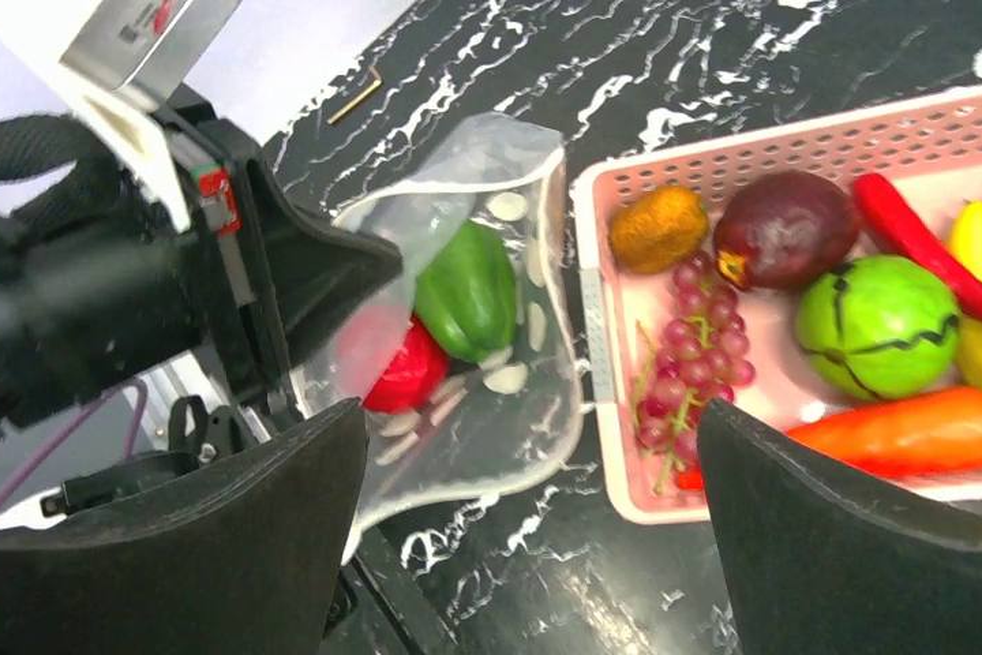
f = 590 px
Measured across, the dark purple fruit located at (784, 227) comes to 0.069 meters.
When the brown-orange fruit located at (658, 227) and the carrot located at (902, 430) are compared by distance to the camera, the closer is the carrot.
The real-world distance between the dark purple fruit located at (784, 227) and the pink basket located at (600, 273) is approximately 0.106 meters.
